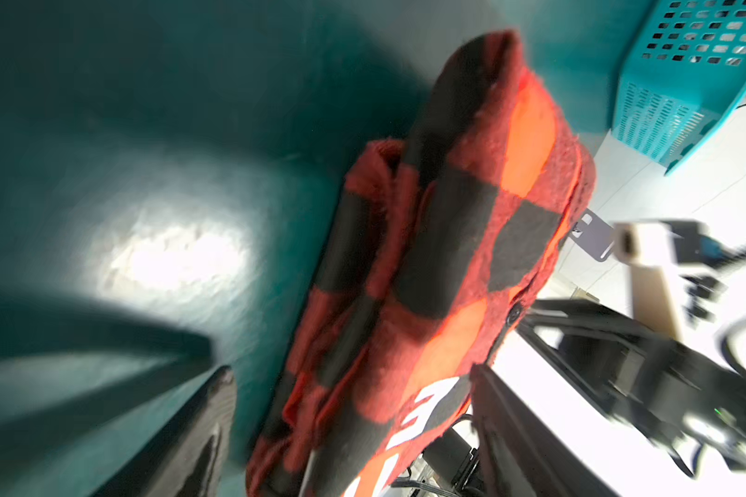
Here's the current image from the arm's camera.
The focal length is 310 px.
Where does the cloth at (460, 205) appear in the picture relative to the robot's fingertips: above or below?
above
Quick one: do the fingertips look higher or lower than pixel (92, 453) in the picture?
higher
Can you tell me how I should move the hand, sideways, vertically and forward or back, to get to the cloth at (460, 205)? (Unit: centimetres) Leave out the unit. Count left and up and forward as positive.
-2.8, 5.4, 0.8
